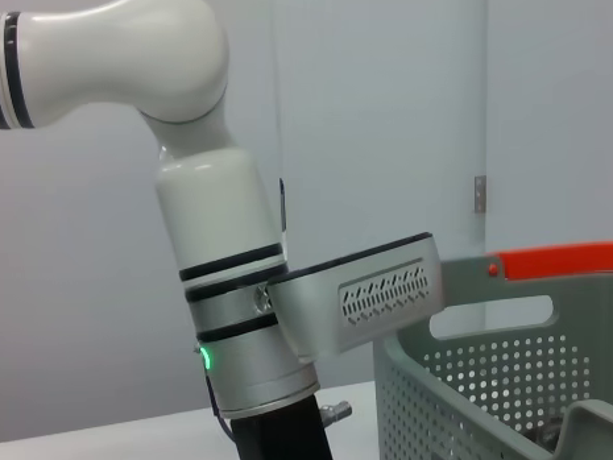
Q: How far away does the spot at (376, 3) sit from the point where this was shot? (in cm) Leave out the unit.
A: 90.3
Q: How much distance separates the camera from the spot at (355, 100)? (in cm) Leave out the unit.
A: 92.2
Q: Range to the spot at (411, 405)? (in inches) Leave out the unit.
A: 19.6
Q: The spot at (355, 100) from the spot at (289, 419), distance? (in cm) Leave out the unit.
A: 57.7
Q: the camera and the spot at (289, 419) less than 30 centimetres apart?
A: No.
